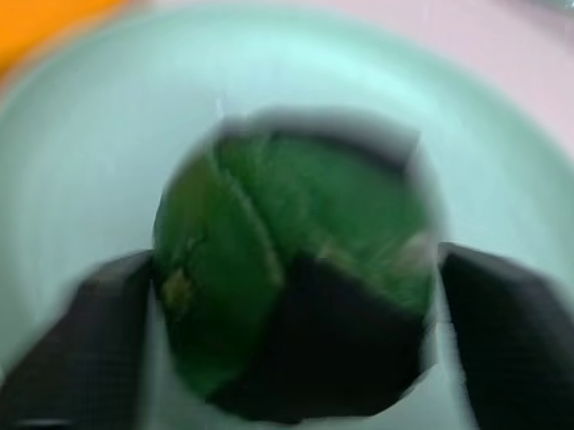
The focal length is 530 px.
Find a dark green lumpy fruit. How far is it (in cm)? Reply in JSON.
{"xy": [281, 189], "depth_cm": 8.4}
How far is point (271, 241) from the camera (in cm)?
8.1
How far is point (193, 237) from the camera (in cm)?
8.9
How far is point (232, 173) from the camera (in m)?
0.088
